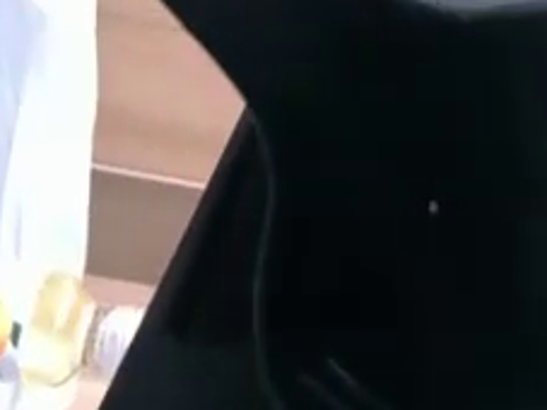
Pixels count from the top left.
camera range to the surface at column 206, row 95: 0.89 meters
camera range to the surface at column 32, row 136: 0.52 meters
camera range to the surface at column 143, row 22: 0.86 meters
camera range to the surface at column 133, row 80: 0.89 meters
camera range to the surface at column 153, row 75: 0.88 meters
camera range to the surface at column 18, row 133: 0.52 meters
